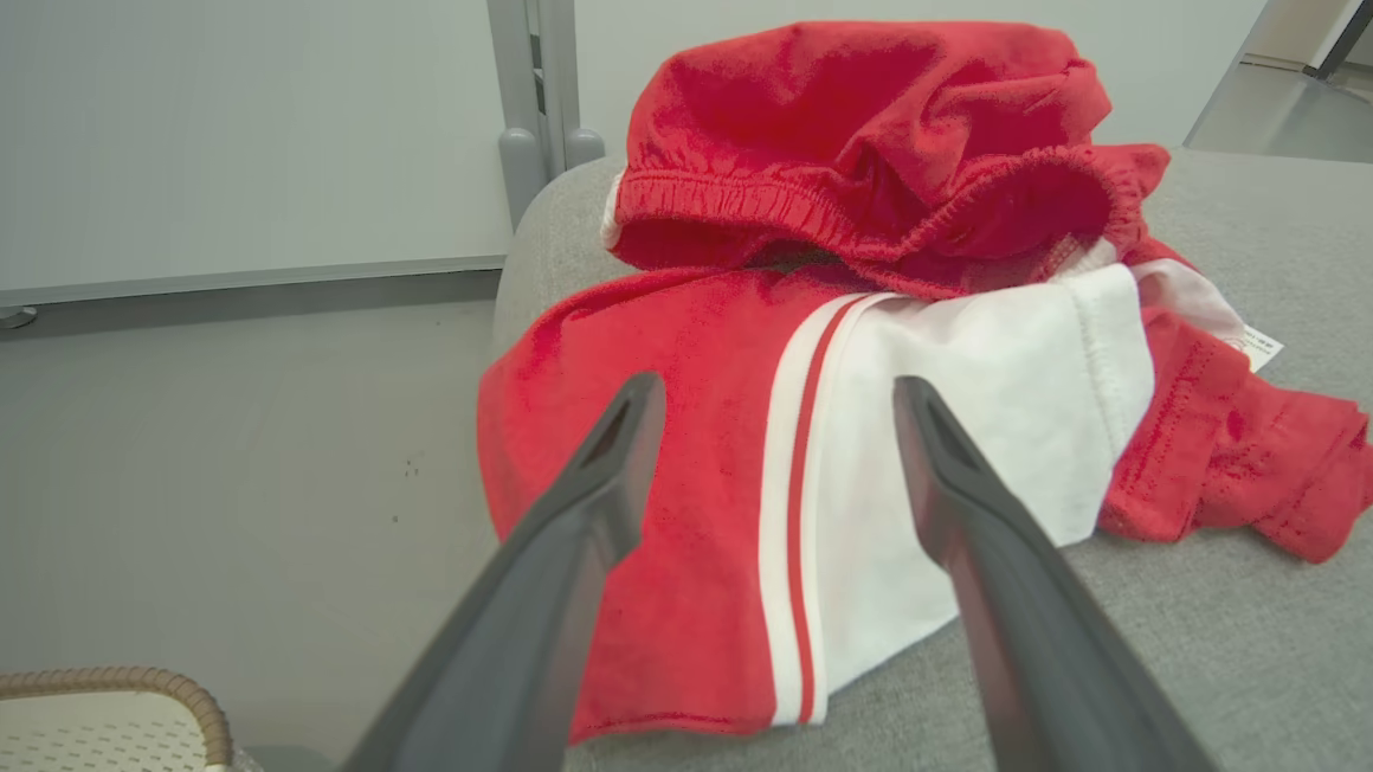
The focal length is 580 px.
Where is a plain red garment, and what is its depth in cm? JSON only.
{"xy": [876, 142], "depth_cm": 17.6}
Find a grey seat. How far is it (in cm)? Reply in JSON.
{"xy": [1333, 667], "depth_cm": 16.6}
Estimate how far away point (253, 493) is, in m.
0.530
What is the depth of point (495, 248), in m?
0.710
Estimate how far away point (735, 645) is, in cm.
13.0
